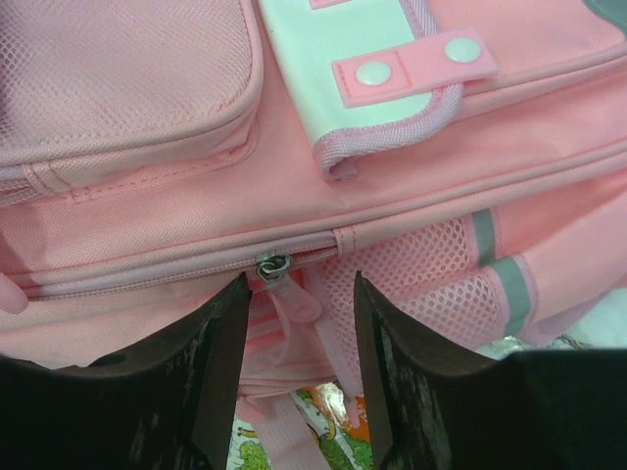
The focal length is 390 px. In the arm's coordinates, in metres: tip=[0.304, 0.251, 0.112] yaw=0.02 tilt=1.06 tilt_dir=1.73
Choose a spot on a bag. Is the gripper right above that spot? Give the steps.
Bag: pixel (458, 175)
Where the gripper would land: (300, 287)
Error right in the image ≈ 0.062 m
Error up in the image ≈ 0.041 m
Image right, in the arm's axes = (cos(yaw), sin(yaw)) = (cos(0.02), sin(0.02)) = (1.000, 0.020)
Image up, in the arm's axes = (-sin(yaw), cos(yaw)) = (-0.020, 1.000)
Move = error right · image right + error up · image up = 0.062 · (1.000, 0.020) + 0.041 · (-0.020, 1.000) = (0.061, 0.042) m
Target = tip + move = (0.304, 0.251) + (0.061, 0.042) = (0.365, 0.293) m
Length of the move = √(0.061² + 0.042²) = 0.074 m
Lined up (within 0.02 m)? 0.074 ≥ 0.02, so no
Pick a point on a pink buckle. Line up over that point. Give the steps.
Pink buckle: pixel (421, 66)
Where the gripper would land: (300, 287)
Error right in the image ≈ 0.051 m
Error up in the image ≈ 0.076 m
Image right, in the arm's axes = (cos(yaw), sin(yaw)) = (cos(0.02), sin(0.02)) = (1.000, 0.020)
Image up, in the arm's axes = (-sin(yaw), cos(yaw)) = (-0.020, 1.000)
Move = error right · image right + error up · image up = 0.051 · (1.000, 0.020) + 0.076 · (-0.020, 1.000) = (0.049, 0.077) m
Target = tip + move = (0.304, 0.251) + (0.049, 0.077) = (0.353, 0.328) m
Length of the move = √(0.049² + 0.077²) = 0.091 m
Lined up before moving (within 0.02 m)? 0.091 ≥ 0.02, so no
